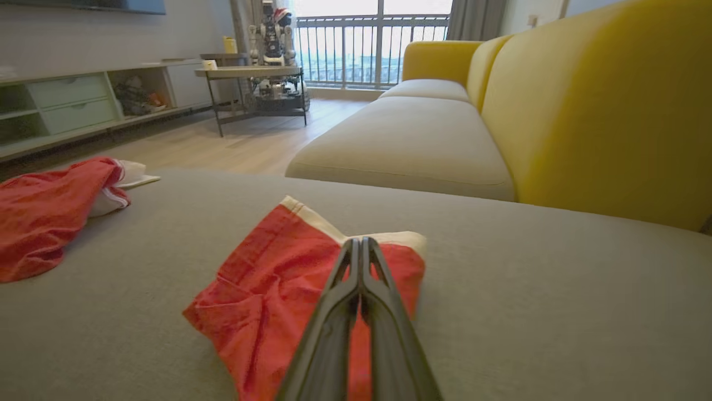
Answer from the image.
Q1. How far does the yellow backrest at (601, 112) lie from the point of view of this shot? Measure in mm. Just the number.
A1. 397

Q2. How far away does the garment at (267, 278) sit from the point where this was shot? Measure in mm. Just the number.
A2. 181

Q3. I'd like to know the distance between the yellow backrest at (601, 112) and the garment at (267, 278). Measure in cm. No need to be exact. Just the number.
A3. 51

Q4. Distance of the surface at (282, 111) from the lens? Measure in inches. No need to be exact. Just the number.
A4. 91

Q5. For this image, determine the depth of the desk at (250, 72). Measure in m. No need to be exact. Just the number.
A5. 1.82

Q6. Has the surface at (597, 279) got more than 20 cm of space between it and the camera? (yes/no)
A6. yes

